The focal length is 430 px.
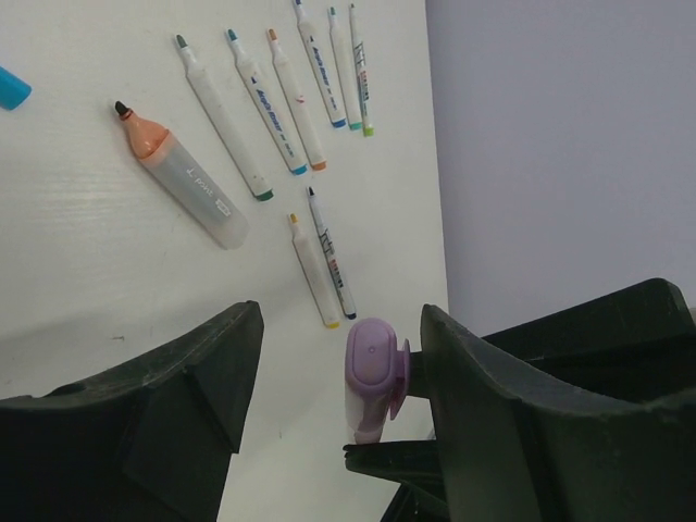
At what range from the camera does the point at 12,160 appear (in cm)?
16.8

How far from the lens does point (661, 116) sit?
59.5 cm

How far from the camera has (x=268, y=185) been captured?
29.5 centimetres

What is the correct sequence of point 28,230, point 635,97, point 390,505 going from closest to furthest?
point 28,230 < point 390,505 < point 635,97

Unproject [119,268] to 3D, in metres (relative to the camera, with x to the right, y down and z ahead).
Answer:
(-0.115, 0.001, 0.208)

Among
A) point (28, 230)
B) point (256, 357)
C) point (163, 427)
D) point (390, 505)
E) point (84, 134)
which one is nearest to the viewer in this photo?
point (163, 427)

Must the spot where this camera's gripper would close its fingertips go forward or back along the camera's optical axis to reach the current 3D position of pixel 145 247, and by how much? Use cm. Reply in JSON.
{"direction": "forward", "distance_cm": 7.1}

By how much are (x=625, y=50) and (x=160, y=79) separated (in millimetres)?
652

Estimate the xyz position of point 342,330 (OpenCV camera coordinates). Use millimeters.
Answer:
(-10, 61, 404)

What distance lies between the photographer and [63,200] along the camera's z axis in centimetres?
18.5

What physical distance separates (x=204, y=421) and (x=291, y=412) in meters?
0.244

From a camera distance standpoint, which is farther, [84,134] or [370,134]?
[370,134]

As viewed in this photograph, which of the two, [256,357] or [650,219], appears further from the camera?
[650,219]

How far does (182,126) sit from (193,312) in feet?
0.353

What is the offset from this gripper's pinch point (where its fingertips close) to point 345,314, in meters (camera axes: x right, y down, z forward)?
(-0.002, 0.031, 0.256)

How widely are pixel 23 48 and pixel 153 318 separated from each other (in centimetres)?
13.1

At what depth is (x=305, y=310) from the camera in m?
0.350

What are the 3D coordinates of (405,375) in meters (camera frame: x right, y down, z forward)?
(0.015, 0.031, 0.121)

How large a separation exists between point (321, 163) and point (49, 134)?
0.211 meters

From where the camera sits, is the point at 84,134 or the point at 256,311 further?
the point at 84,134

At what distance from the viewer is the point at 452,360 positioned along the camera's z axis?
0.108m

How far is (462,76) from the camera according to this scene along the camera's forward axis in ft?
2.341

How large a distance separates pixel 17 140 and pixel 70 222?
0.121 feet

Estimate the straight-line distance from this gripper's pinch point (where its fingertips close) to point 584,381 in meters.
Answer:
0.100

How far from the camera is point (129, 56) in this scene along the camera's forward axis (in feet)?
0.704

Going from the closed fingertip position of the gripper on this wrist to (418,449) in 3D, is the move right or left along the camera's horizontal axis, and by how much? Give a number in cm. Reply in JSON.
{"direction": "right", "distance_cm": 2.8}

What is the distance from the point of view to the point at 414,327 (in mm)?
585
